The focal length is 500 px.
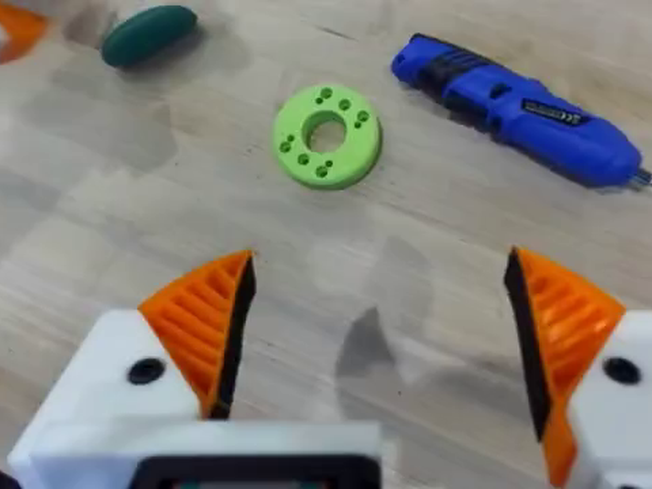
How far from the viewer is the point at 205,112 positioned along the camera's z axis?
18.09 inches

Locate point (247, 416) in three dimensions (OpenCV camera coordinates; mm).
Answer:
(-60, 134, 397)

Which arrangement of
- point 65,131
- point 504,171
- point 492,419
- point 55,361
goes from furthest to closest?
point 65,131 > point 55,361 > point 504,171 > point 492,419

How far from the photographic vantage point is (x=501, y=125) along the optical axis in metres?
0.370

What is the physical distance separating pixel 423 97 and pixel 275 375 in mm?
263

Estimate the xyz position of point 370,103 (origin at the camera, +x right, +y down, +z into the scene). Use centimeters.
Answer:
(3.9, -12.2, 42.9)

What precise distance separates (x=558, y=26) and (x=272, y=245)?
1.016 ft

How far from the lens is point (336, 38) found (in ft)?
1.473

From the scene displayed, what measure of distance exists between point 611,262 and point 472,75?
0.181 meters

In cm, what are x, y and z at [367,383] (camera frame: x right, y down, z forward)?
(3.2, 10.7, 38.3)

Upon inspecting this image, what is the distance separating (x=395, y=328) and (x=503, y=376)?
0.289ft

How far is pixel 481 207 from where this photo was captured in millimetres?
392

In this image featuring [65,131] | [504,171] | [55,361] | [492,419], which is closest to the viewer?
[492,419]

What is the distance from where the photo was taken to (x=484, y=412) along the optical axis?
361 mm

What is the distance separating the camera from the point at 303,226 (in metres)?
0.419

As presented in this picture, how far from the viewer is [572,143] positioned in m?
0.346

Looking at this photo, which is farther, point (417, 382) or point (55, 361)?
point (55, 361)

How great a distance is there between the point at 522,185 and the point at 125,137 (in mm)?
353

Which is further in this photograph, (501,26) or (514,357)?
(501,26)

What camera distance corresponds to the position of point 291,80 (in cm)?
44.9

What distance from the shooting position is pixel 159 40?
0.463m

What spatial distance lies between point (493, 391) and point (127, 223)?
1.104 feet

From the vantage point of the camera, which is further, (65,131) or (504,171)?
(65,131)
